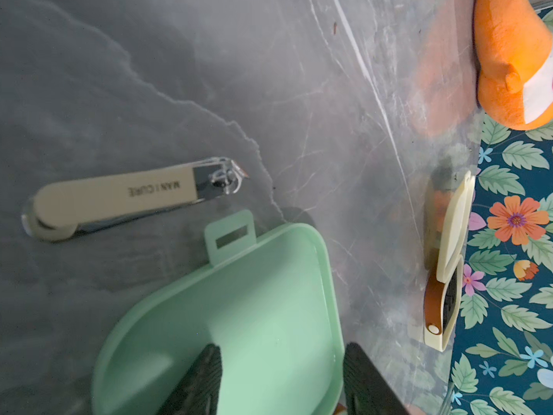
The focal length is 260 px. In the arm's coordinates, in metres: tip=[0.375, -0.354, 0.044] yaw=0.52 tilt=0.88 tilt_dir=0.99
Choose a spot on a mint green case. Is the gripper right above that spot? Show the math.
Mint green case: pixel (256, 302)
Spot straight below the gripper: (244, 330)
Error right in the picture ≈ 0.006 m
Error up in the picture ≈ 0.009 m
Picture right, in the arm's axes = (cos(yaw), sin(yaw)) = (cos(0.52), sin(0.52)) = (0.868, 0.497)
Picture up, in the arm's axes = (-sin(yaw), cos(yaw)) = (-0.497, 0.868)
Move = error right * picture right + error up * picture up = 0.006 * (0.868, 0.497) + 0.009 * (-0.497, 0.868) = (0.001, 0.011) m
Goal = tip + move = (0.375, -0.354) + (0.001, 0.011) = (0.376, -0.343) m
Distance to move = sqrt(0.001^2 + 0.011^2) = 0.011 m
Lined up (within 0.02 m)? 0.011 < 0.02, so yes
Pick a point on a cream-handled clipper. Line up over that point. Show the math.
Cream-handled clipper: pixel (86, 205)
Spot straight below the gripper: (244, 330)
Error right in the picture ≈ -0.051 m
Error up in the picture ≈ 0.054 m
Picture right, in the arm's axes = (cos(yaw), sin(yaw)) = (cos(0.52), sin(0.52)) = (0.868, 0.497)
Picture up, in the arm's axes = (-sin(yaw), cos(yaw)) = (-0.497, 0.868)
Move = error right * picture right + error up * picture up = -0.051 * (0.868, 0.497) + 0.054 * (-0.497, 0.868) = (-0.071, 0.022) m
Goal = tip + move = (0.375, -0.354) + (-0.071, 0.022) = (0.304, -0.332) m
Distance to move = sqrt((-0.071)^2 + 0.022^2) = 0.074 m
Lined up already (within 0.02 m)? 0.074 >= 0.02, so no
